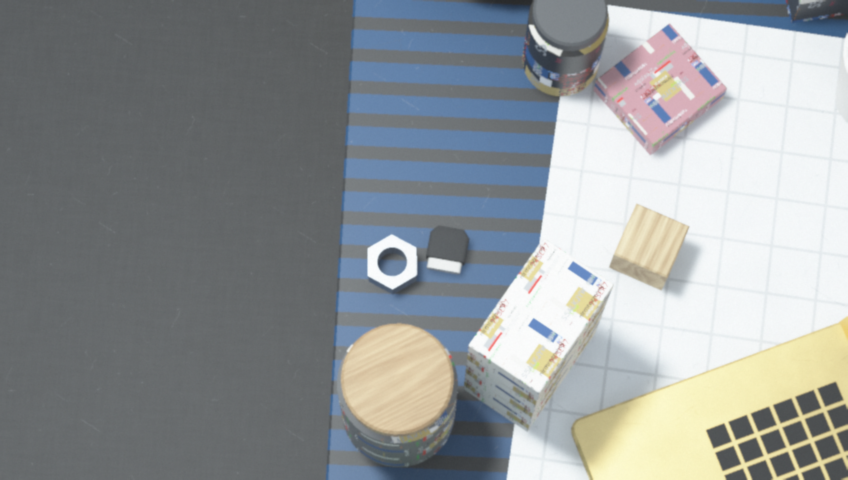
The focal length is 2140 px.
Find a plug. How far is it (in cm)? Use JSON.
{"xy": [447, 249], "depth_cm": 171.4}
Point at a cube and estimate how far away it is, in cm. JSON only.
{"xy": [649, 246], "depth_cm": 168.0}
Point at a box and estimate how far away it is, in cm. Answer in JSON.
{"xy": [659, 89], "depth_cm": 173.1}
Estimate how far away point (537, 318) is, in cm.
154.0
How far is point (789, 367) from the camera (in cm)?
169.1
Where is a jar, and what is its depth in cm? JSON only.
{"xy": [564, 44], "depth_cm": 164.4}
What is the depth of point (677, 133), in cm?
174.8
